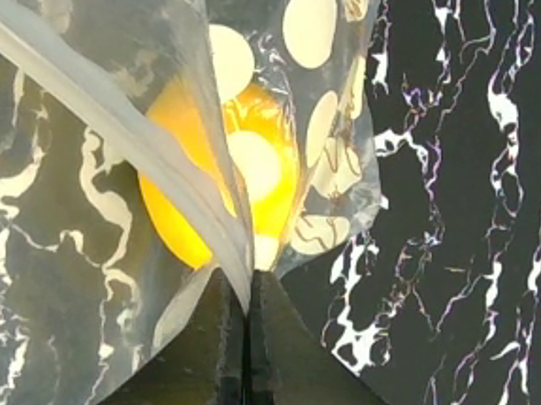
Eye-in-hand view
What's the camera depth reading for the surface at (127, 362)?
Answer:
roughly 13.8 in
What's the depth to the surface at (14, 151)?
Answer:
roughly 11.7 in
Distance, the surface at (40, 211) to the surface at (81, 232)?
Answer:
roughly 0.8 in
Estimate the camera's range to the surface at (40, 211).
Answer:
roughly 12.2 in
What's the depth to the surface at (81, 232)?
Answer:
roughly 12.6 in
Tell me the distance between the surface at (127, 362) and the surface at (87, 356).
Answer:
roughly 0.8 in
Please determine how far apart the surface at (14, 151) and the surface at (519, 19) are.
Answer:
roughly 10.5 in
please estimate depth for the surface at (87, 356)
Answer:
roughly 13.4 in
